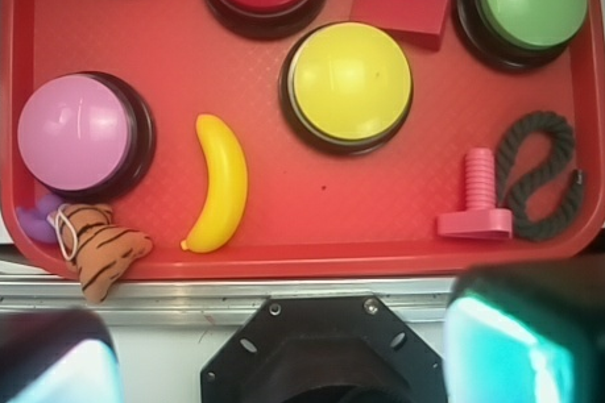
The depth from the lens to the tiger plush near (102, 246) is 25.3cm.
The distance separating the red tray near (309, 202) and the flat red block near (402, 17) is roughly 13.6cm.
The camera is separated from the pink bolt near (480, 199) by 27.9cm.
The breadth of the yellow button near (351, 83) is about 8.0cm.
